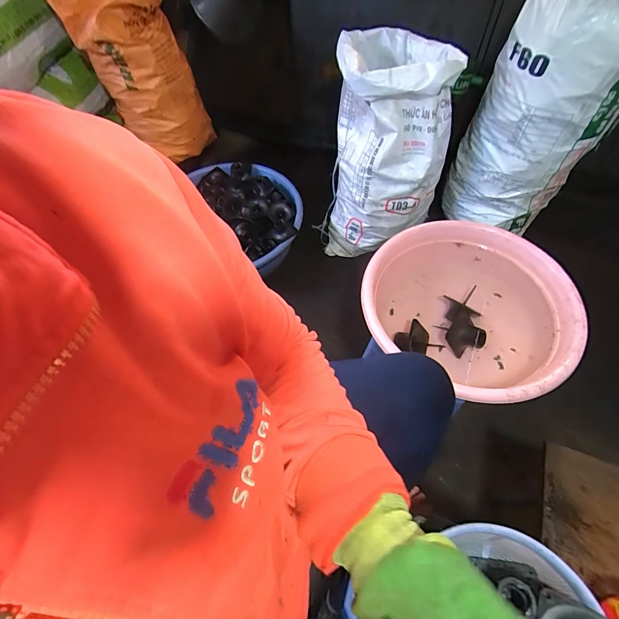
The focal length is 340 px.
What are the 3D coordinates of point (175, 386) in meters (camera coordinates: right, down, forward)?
(-0.065, 0.037, 0.166)

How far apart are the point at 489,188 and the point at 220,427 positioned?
4.657 feet

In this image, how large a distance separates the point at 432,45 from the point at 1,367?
4.947 ft

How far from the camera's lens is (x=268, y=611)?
27.8 cm

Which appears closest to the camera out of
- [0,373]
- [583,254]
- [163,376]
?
[0,373]

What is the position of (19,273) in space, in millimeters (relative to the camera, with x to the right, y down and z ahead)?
(-97, -12, 115)

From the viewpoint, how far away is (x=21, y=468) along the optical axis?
121 millimetres

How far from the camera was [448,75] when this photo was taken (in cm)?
103.3

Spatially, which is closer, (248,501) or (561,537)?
(248,501)

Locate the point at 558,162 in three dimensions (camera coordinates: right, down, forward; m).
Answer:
(0.842, -0.498, 1.164)

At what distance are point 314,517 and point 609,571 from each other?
2.207 feet

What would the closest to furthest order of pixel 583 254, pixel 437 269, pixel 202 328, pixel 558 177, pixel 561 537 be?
pixel 202 328 < pixel 561 537 < pixel 437 269 < pixel 558 177 < pixel 583 254

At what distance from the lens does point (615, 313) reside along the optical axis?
1.481m

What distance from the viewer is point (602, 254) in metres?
1.588

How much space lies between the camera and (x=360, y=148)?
4.044 ft

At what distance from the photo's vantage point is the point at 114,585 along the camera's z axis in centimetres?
14.6

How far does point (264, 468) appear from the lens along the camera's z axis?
0.216 meters

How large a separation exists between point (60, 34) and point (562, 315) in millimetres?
2097

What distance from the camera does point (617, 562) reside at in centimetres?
59.2

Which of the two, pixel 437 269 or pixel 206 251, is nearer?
pixel 206 251

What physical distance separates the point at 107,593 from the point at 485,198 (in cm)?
149.4

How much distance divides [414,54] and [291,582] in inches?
61.52

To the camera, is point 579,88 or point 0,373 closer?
point 0,373
